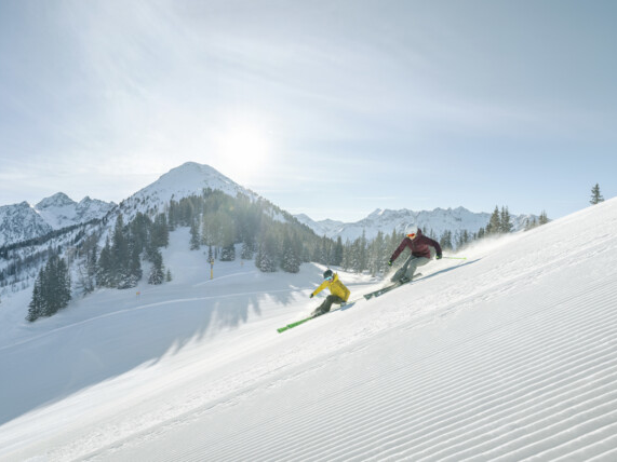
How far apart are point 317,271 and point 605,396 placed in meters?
66.6

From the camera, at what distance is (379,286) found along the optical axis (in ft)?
46.0

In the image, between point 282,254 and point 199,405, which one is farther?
point 282,254

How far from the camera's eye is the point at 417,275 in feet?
41.0

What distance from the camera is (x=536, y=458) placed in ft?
6.61

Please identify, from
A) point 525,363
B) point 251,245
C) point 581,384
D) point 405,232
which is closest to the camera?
point 581,384

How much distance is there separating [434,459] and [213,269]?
221 feet

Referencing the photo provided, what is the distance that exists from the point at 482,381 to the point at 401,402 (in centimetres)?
93

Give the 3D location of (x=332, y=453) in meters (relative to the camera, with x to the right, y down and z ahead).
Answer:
(0.24, 2.29, 3.10)

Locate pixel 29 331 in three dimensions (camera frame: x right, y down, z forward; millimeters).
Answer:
(-38100, 13884, 41584)

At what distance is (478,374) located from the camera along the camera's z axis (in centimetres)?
349

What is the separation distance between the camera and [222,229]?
3018 inches

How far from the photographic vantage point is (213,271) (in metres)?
64.1

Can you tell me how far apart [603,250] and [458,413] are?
6131 millimetres

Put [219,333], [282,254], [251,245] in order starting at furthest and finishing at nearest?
[251,245] > [282,254] > [219,333]

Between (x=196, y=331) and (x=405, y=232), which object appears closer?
(x=405, y=232)

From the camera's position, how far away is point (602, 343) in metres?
3.04

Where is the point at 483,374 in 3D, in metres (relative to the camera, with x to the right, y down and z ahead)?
(1.99, 1.64, 3.44)

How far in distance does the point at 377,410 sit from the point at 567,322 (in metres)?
2.68

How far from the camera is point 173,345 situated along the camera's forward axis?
70.7ft

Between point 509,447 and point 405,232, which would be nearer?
point 509,447

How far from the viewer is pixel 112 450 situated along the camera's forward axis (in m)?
5.41

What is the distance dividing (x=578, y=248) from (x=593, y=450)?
7599 mm
